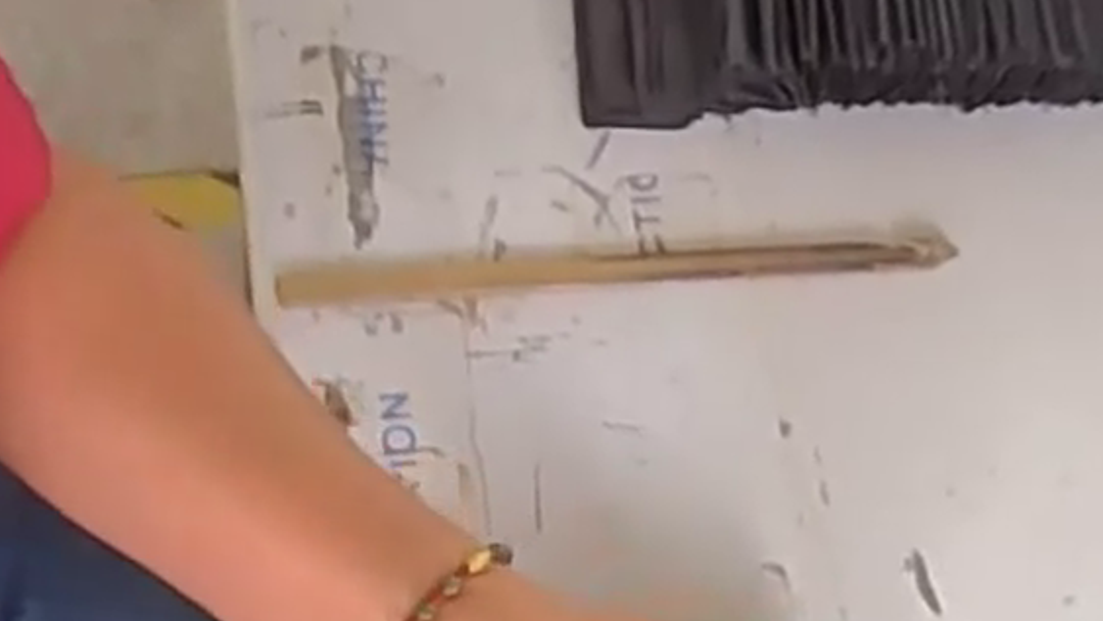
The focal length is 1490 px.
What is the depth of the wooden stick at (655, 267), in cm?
59.1
